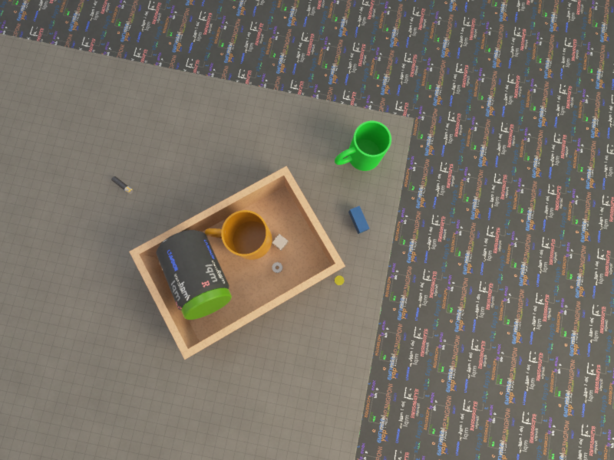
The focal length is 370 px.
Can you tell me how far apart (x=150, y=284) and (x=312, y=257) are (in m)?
0.284

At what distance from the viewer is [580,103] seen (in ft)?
4.820

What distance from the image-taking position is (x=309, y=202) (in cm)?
71.0

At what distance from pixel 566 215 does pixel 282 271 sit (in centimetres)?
125.9

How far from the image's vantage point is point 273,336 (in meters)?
0.673

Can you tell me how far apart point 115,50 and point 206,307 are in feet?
4.404

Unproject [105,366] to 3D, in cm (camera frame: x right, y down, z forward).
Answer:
(-35.9, 24.4, 65.9)

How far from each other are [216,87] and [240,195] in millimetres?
261

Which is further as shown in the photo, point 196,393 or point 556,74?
point 556,74

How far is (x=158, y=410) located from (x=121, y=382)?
0.272 ft

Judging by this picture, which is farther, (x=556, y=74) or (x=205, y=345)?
(x=556, y=74)

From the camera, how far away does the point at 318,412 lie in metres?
0.656

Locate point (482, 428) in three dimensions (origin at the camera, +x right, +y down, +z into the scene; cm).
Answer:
(60.9, 69.2, 128.5)

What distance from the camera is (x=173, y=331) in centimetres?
59.8

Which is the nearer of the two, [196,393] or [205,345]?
[205,345]

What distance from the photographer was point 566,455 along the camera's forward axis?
4.195ft

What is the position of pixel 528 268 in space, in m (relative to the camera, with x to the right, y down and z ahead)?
(0.820, 0.144, 1.369)

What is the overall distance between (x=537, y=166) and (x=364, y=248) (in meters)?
1.103

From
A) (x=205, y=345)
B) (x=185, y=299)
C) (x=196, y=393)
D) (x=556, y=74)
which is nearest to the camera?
(x=185, y=299)

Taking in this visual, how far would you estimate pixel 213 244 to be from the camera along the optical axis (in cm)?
69.2

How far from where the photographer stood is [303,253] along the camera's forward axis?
27.28 inches

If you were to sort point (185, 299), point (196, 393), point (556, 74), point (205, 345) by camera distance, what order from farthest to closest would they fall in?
point (556, 74) → point (196, 393) → point (205, 345) → point (185, 299)

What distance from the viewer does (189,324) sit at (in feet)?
2.185
